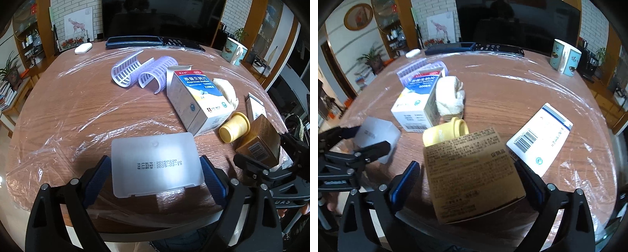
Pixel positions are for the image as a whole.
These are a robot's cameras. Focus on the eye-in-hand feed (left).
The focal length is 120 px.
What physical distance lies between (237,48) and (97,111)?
1.427 ft

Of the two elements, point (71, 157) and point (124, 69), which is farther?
point (124, 69)

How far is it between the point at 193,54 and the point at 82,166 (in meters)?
0.359

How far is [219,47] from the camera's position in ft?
3.721

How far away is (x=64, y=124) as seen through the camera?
0.433ft

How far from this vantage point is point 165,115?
15.6 cm

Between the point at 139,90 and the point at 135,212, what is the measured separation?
0.161 meters

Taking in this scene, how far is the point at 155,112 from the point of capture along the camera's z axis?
157 millimetres

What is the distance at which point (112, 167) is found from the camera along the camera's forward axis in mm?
95

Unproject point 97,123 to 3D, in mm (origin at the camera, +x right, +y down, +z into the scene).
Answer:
(-71, -4, 140)

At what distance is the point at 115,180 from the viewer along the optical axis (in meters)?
0.090

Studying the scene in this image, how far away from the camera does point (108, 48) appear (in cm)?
25.9

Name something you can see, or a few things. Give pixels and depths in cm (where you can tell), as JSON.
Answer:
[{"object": "large dark television", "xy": [162, 20]}, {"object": "round wooden table", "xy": [78, 108], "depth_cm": 14.8}, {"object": "frosted plastic case", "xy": [157, 164], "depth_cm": 10.0}]

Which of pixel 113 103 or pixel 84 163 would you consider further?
pixel 113 103

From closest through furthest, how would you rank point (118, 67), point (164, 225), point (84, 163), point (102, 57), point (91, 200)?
1. point (91, 200)
2. point (164, 225)
3. point (84, 163)
4. point (118, 67)
5. point (102, 57)

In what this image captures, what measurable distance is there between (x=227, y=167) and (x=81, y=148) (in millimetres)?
180

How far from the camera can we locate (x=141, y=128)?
0.142 m

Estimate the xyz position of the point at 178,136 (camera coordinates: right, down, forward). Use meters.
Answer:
(0.023, 0.009, 0.112)
